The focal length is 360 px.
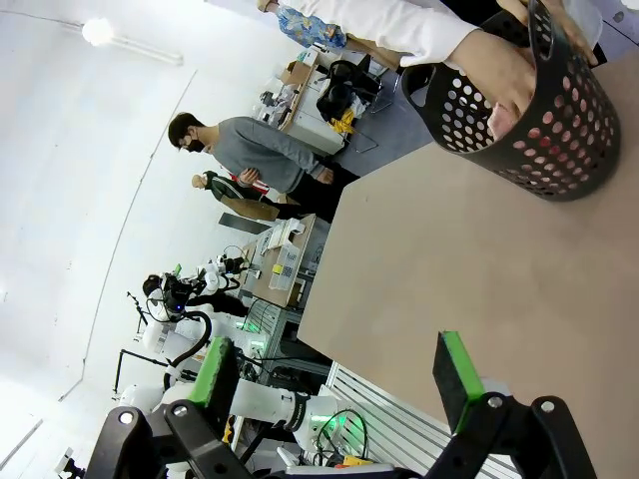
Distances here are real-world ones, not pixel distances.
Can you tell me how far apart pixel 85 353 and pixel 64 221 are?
168.9 centimetres

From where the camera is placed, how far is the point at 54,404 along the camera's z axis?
309.1 centimetres

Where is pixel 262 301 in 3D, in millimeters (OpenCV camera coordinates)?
(-431, 413, 2605)

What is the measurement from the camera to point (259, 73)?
433.6 centimetres

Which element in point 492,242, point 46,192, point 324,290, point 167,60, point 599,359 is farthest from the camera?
point 167,60

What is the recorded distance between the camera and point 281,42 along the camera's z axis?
151.66 inches

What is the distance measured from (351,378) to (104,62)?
491.2 cm

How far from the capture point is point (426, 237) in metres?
0.743

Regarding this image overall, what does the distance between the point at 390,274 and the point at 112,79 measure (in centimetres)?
471.3

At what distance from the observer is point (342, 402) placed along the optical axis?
3.502 feet

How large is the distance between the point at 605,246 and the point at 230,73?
16.070ft

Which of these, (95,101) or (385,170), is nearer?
(385,170)

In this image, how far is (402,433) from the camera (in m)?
0.765

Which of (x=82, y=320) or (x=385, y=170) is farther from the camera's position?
(x=82, y=320)

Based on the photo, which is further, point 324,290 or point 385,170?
point 324,290

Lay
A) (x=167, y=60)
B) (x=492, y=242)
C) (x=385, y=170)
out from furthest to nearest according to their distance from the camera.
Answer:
(x=167, y=60), (x=385, y=170), (x=492, y=242)

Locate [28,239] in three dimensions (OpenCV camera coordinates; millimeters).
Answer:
(-3662, -84, 3455)

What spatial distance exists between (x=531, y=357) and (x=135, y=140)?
4668 mm

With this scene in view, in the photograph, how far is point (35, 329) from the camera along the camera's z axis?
3.480 meters

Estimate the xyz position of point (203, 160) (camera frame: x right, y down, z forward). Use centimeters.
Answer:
(-148.4, -107.9, 430.2)

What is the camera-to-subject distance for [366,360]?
0.789 m

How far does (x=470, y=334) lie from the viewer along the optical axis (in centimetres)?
53.1

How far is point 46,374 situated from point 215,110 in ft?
13.699
